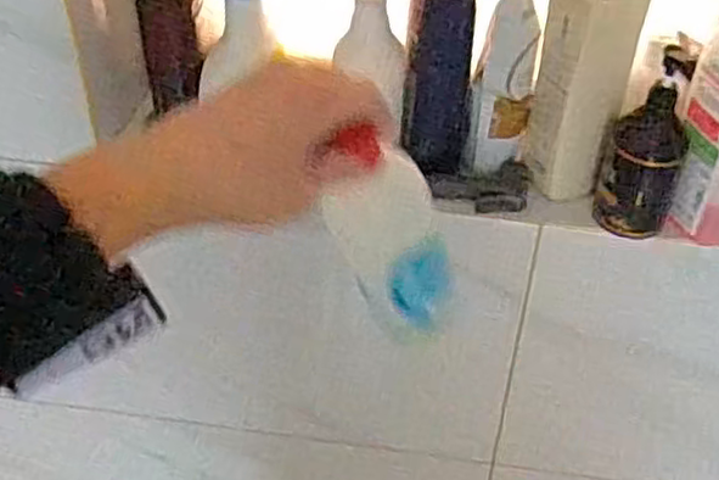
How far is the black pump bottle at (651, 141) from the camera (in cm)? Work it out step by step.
Edges: (675, 43), (618, 236)
Actual span ≈ 18.8 cm
Span in the image = √((675 - 618)² + (236 - 43)²) = 201 px
Focal length ≈ 830 px
Depth = focal length × actual span / span in the image = 830 × 18.8 / 201 = 77.6 cm
